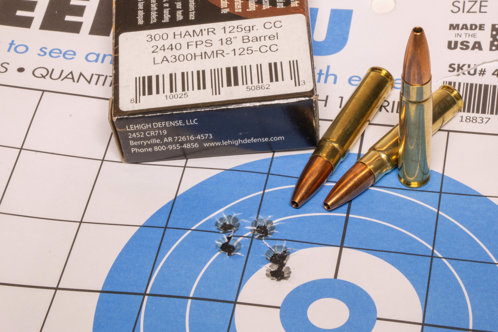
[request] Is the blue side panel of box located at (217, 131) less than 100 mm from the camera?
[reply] No
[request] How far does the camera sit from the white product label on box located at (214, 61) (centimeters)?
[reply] About 24.6 cm
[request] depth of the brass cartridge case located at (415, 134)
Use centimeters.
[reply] About 22.7 cm
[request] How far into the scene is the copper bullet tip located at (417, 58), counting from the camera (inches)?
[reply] About 8.2 in
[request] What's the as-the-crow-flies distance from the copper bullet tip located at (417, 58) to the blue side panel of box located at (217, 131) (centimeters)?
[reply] About 6.9 cm
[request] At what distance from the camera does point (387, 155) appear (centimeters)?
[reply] About 24.0 cm
